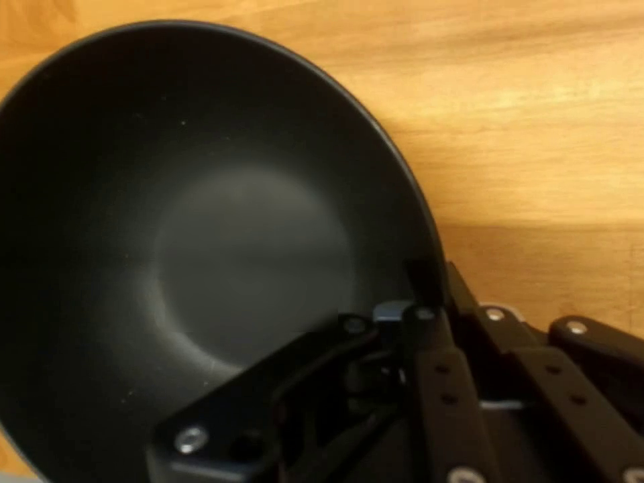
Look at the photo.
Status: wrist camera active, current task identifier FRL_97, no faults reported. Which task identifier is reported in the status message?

The reported task identifier is FRL_97.

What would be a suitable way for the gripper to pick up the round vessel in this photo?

Pinch it by the rim

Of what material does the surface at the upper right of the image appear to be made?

Wood

What's the z-distance of point x=341, y=64 from the camera? In centimeters, please.

31.1 centimeters

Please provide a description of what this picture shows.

The picture shows an empty black bowl on a light wooden surface, viewed from above, with a black mechanical gripper at its lower right edge.

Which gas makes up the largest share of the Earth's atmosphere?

Nitrogen

